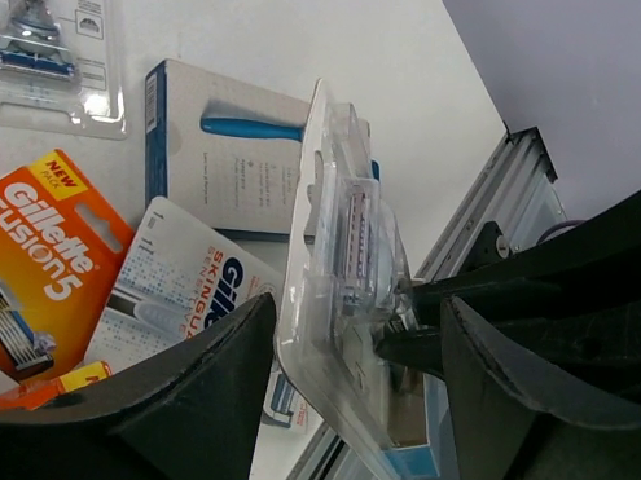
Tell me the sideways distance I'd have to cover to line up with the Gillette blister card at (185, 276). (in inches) left 4.4 in
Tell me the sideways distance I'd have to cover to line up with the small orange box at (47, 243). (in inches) left 6.9 in
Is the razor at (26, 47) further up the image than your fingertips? yes
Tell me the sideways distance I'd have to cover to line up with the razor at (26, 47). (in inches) left 7.9 in
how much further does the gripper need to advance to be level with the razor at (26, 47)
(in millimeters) roughly 190 mm
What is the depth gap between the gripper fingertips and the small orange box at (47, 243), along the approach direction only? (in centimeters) roughly 9.1 cm
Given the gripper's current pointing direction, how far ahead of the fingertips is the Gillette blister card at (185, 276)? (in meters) roughly 0.098 m
